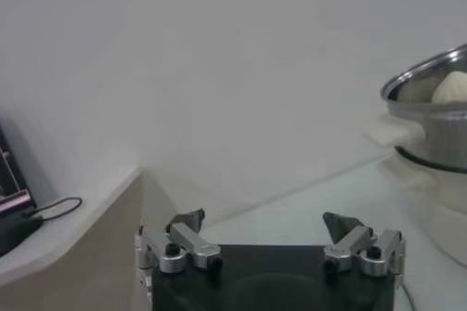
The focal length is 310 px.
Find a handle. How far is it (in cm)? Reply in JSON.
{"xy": [391, 131], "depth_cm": 34.3}
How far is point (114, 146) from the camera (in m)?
0.69
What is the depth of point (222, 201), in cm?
73.0
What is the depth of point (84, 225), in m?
0.46
